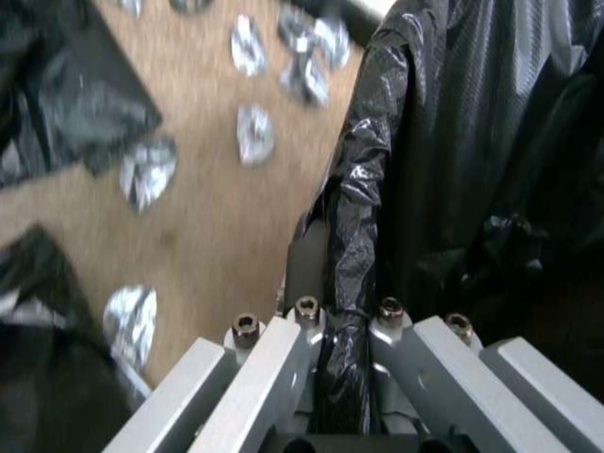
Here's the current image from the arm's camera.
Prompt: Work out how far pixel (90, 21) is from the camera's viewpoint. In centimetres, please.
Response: approx. 32.1 centimetres

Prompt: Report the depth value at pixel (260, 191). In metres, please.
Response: approx. 0.363 metres

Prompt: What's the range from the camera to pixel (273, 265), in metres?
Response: approx. 0.346 metres

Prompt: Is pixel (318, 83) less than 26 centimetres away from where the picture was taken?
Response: no

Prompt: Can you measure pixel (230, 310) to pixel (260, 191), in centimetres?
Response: approx. 10.9 centimetres

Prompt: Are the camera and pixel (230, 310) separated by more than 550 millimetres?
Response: no

